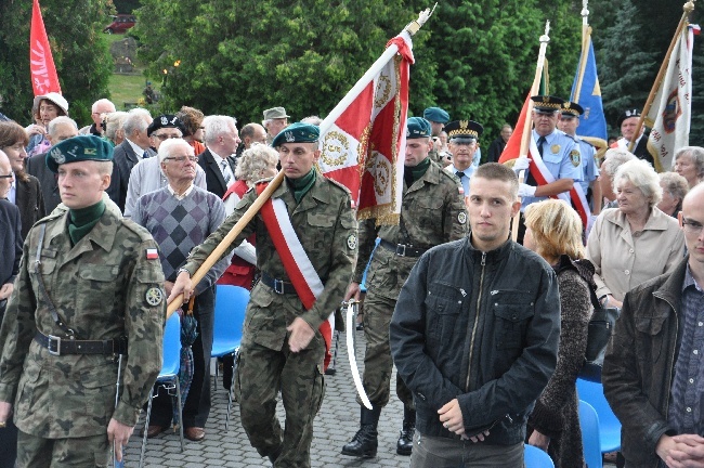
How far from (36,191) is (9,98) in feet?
72.7

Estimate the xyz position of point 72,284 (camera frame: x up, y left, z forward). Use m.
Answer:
(-0.23, 1.26, 4.66)

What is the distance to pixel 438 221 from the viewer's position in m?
7.74

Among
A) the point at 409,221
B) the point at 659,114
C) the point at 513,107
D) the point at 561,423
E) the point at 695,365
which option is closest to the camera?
the point at 695,365

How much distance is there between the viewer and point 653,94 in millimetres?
12281

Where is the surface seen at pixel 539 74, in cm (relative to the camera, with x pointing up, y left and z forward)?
(154, -181, 992)

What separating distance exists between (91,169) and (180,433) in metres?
3.25

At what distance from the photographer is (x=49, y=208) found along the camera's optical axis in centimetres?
920

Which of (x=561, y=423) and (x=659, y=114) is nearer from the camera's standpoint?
(x=561, y=423)

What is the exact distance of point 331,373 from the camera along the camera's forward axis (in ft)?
32.1

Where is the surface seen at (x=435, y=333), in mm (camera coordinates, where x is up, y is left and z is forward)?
(-423, -358, 4402)

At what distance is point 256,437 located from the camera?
620 cm

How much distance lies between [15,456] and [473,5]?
2412 centimetres

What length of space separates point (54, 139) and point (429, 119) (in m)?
5.95

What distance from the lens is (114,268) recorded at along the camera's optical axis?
15.4ft

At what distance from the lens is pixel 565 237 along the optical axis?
5.46 m

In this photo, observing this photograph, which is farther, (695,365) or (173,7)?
(173,7)

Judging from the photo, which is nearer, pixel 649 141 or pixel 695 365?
pixel 695 365

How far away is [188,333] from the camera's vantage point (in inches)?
299

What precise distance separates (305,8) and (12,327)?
67.7 feet

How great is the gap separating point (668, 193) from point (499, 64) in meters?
22.1

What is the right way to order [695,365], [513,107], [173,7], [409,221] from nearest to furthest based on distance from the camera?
[695,365]
[409,221]
[173,7]
[513,107]

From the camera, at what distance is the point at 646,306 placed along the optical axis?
14.0 ft
